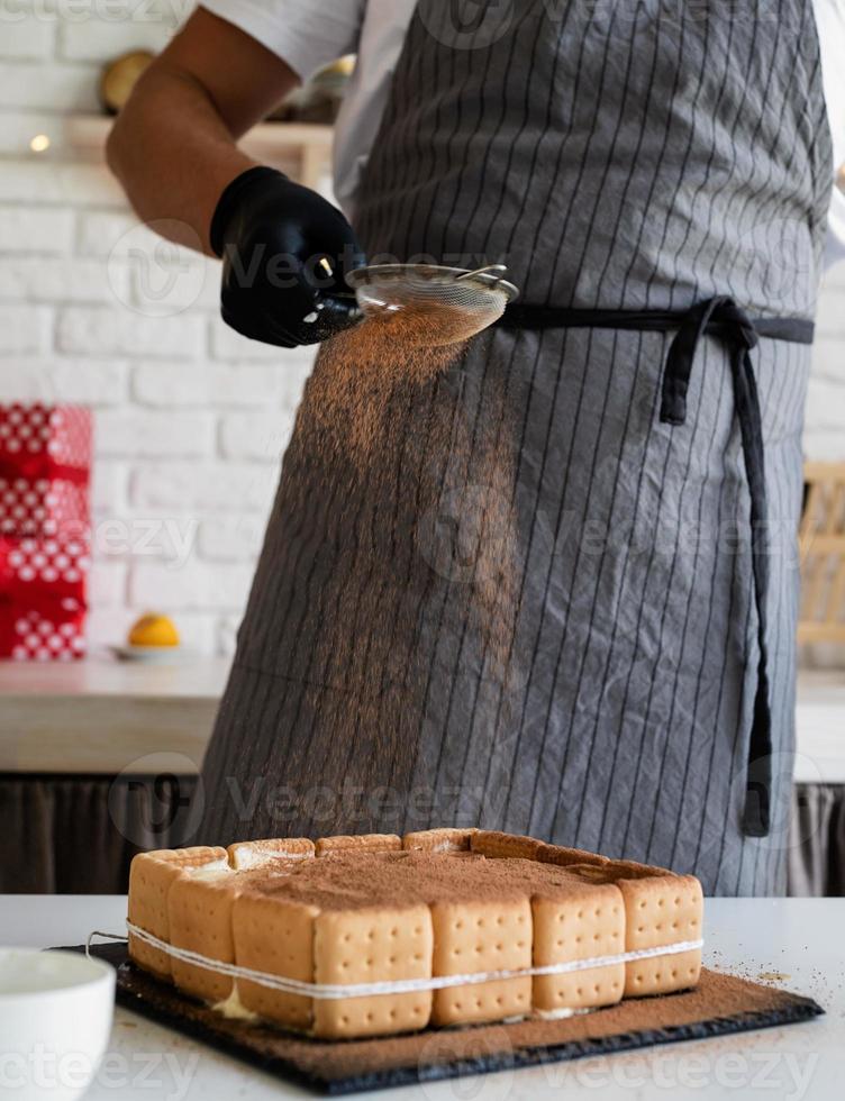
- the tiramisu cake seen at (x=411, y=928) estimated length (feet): 1
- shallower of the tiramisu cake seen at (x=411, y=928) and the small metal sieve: tiramisu cake
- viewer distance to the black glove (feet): 5
